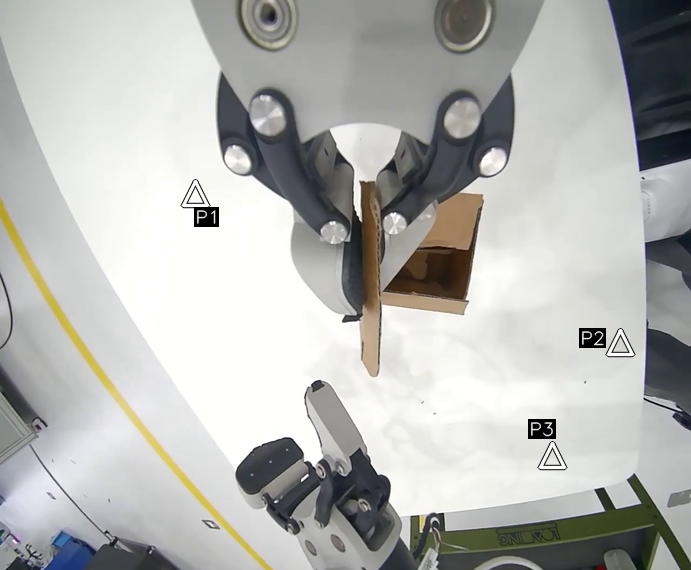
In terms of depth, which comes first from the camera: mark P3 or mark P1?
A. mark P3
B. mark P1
B

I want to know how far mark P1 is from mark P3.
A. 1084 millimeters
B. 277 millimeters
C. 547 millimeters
C

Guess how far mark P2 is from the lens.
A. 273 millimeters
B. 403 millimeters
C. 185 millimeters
A

